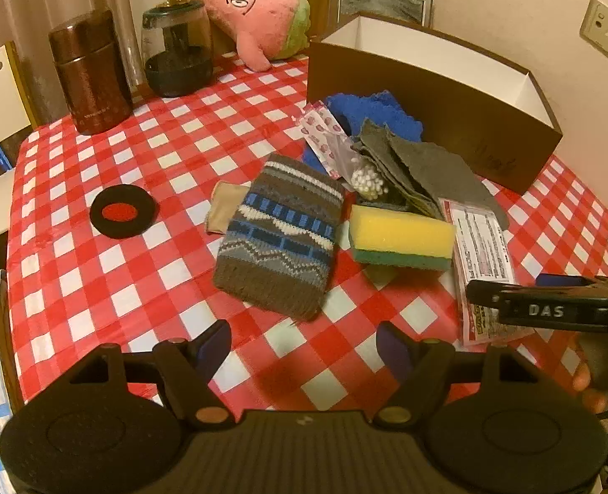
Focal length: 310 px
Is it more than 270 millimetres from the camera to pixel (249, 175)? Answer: Yes.
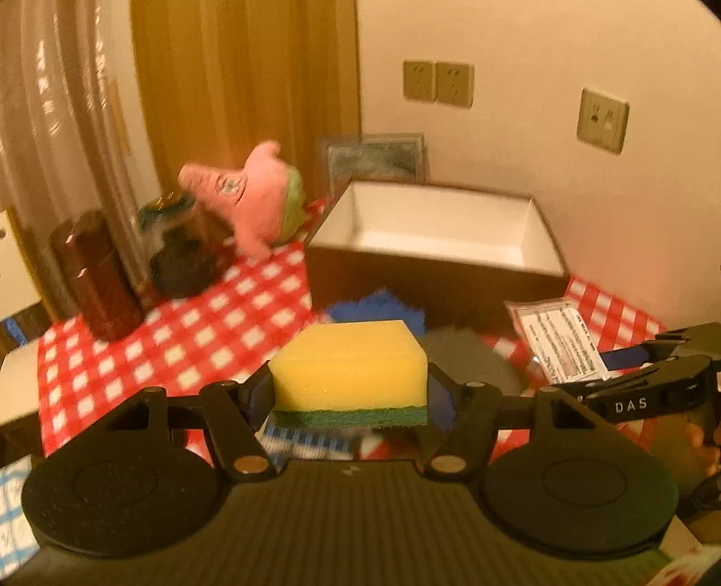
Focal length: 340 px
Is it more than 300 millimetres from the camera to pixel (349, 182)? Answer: Yes.
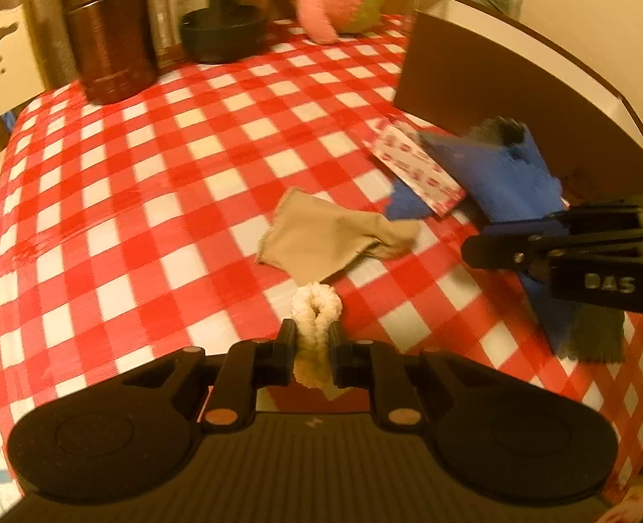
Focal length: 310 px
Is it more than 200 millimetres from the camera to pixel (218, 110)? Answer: Yes.
